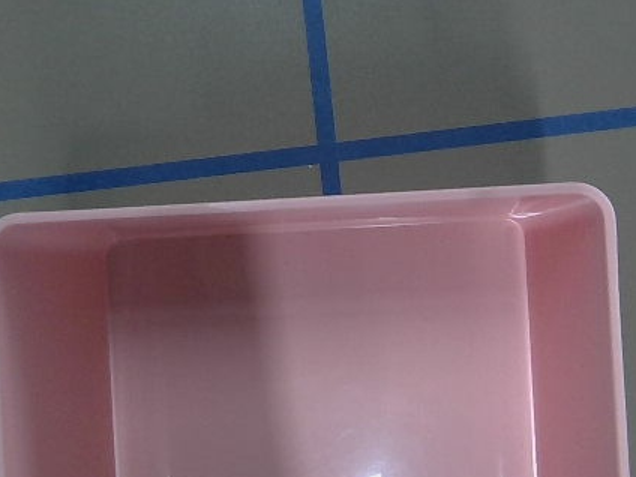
Question: How far back from the lens is the point at [485, 387]? (in millimeters)
Answer: 362 mm.

Question: What is the distance between the camera and the point at [29, 323]? (in millimeters)
Answer: 301 mm.

Question: Does the point at [15, 378] or the point at [410, 129] sit farther from the camera?
Answer: The point at [410, 129].

Question: Camera-to-point at [372, 441] range? (in millimeters)
Answer: 367 mm.

Question: Please tell me the depth of the point at [423, 351] as seen from the camera. (in millimeters)
Answer: 364 mm.

